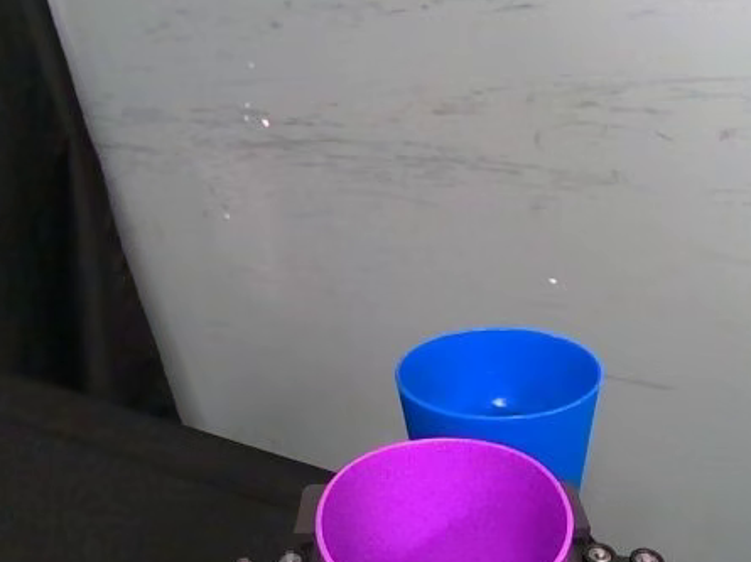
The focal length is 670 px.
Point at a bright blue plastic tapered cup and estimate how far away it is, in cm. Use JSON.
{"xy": [500, 392], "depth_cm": 23.9}
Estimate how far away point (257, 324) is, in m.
0.862
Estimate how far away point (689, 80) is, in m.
0.492
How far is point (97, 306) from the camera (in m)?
0.884
